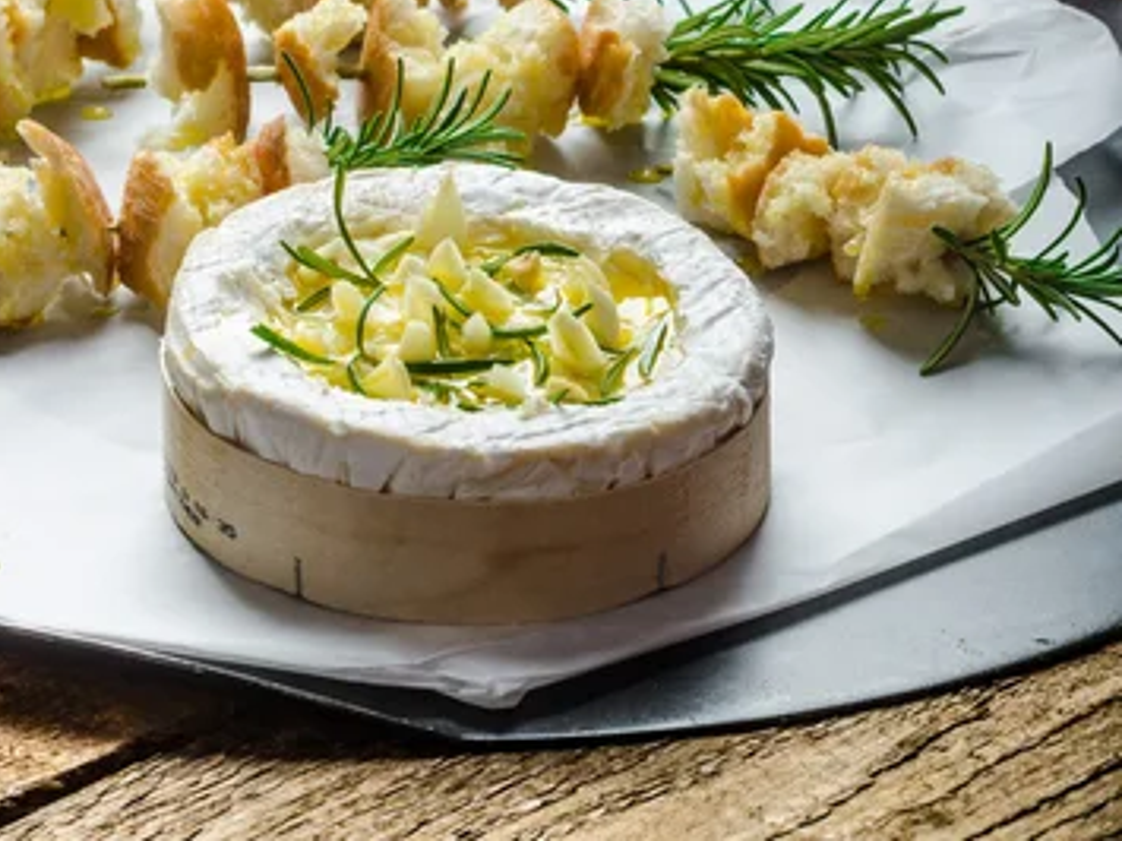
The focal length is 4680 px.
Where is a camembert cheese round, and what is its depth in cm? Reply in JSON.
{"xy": [463, 393], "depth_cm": 85.4}
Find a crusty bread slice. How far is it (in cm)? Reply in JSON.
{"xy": [33, 232], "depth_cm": 92.6}
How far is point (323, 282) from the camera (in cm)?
88.6
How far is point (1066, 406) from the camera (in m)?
0.911
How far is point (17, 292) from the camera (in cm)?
92.4
